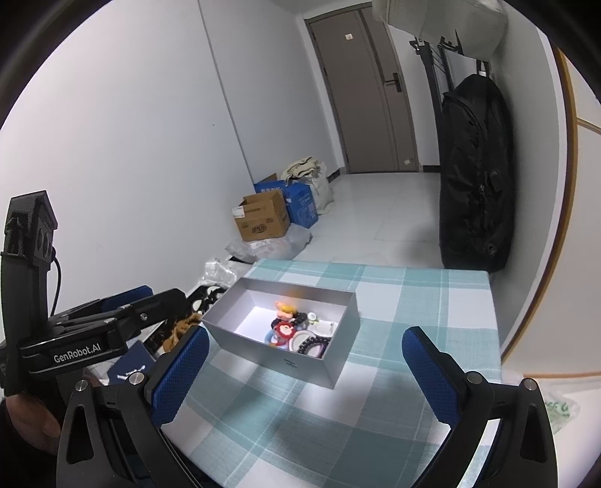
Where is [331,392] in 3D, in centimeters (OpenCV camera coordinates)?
(2.7, 14.3, 22.0)

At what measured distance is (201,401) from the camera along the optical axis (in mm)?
233

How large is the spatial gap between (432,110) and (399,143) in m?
0.53

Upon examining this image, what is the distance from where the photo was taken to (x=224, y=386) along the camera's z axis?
252 mm

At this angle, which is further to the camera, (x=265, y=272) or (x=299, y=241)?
(x=299, y=241)

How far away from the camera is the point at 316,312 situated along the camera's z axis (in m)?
0.31

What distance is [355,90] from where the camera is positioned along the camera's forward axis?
189.5 centimetres

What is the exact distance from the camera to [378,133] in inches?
82.59

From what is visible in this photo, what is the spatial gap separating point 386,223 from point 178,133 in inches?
51.51

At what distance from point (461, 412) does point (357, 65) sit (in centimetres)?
265.7

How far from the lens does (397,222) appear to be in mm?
1354

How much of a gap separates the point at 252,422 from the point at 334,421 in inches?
3.57

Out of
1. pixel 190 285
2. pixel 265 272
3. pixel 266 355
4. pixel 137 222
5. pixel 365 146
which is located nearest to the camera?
pixel 266 355

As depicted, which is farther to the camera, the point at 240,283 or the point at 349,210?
the point at 349,210

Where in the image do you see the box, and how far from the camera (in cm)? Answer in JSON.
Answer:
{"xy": [286, 360], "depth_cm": 22.4}

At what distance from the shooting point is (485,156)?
0.909 feet

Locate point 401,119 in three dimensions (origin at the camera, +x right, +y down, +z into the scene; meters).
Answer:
(0.956, -1.419, 1.873)

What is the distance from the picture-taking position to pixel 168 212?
3.186 ft
